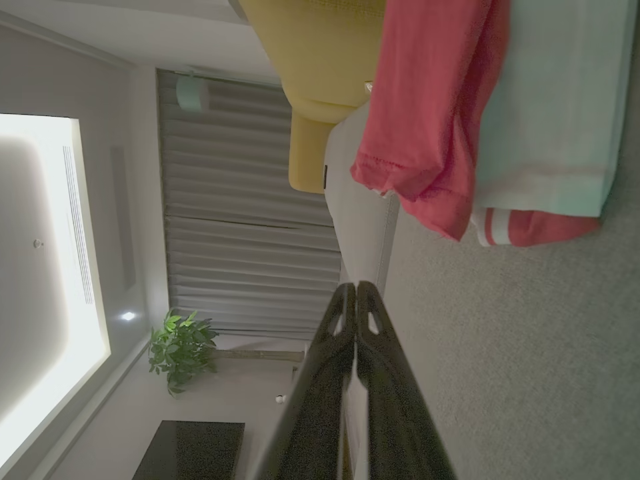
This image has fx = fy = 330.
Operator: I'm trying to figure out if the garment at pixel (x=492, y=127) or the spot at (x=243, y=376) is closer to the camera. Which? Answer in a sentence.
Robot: Between the garment at pixel (x=492, y=127) and the spot at (x=243, y=376), the lens is nearest to the garment at pixel (x=492, y=127).
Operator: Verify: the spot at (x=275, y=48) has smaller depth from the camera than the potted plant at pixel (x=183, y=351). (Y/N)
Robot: Y
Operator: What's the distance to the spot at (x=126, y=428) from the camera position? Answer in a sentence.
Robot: From the lens, the spot at (x=126, y=428) is about 2.86 metres away.
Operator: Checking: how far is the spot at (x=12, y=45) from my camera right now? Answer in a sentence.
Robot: Relative to the camera, the spot at (x=12, y=45) sits at a depth of 2.23 metres.
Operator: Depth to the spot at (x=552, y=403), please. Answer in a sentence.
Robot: The distance between the camera and the spot at (x=552, y=403) comes out to 0.13 metres.
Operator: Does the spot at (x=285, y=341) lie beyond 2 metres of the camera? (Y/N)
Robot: Y
